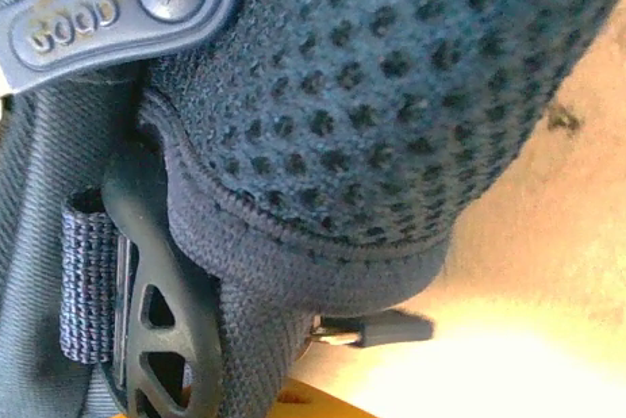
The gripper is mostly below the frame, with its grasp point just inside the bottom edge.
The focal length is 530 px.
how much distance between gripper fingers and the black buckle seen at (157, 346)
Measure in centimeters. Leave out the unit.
3.4
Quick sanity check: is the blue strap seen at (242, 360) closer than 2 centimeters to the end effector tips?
No
